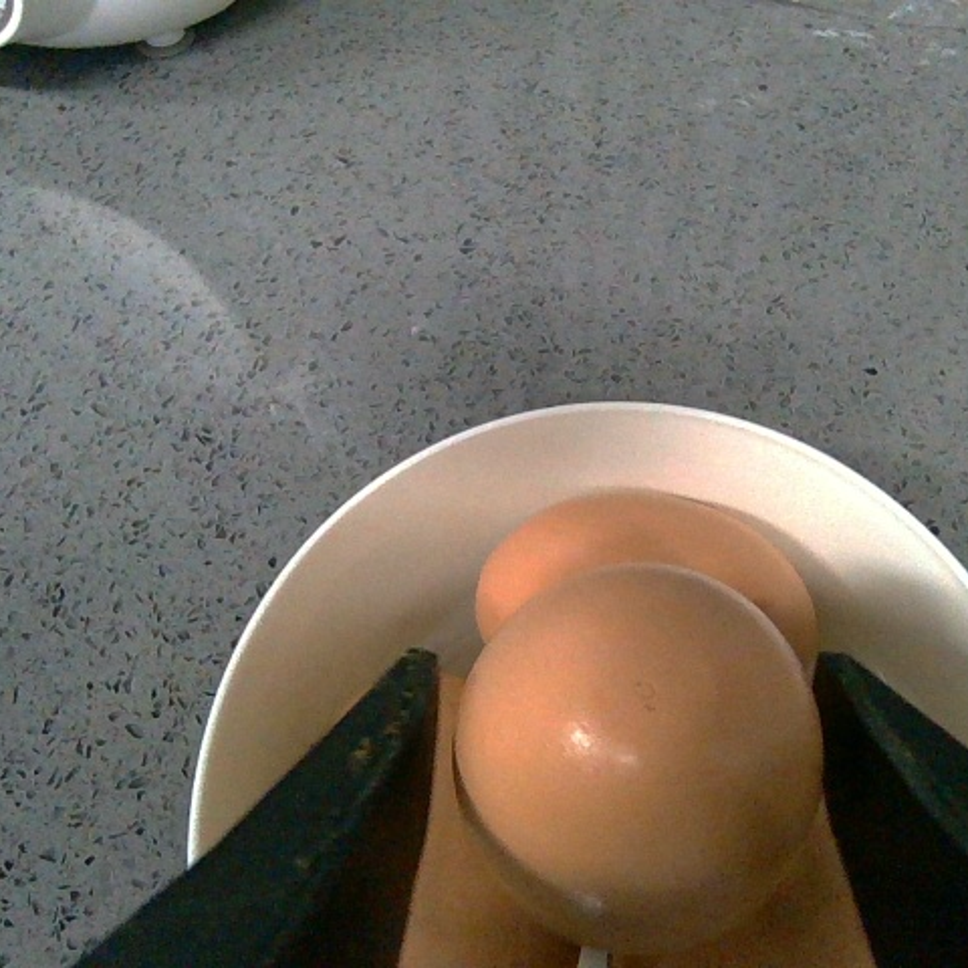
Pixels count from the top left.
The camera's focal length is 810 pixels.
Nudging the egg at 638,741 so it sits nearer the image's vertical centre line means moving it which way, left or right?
left
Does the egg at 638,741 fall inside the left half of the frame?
no
